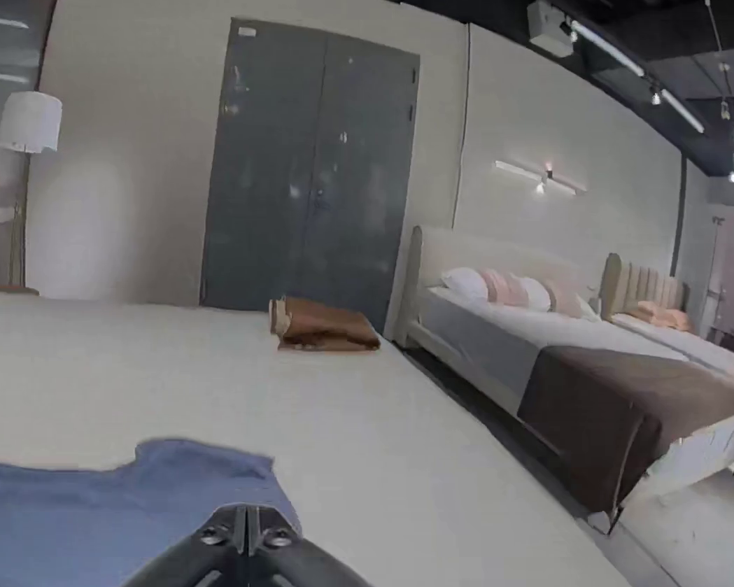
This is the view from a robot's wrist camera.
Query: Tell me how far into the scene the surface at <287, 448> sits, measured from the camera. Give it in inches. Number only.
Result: 21
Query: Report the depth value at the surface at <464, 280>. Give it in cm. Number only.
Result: 280
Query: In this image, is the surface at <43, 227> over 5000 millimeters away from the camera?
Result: no
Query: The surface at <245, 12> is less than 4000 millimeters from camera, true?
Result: yes
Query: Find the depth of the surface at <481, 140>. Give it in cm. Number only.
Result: 318
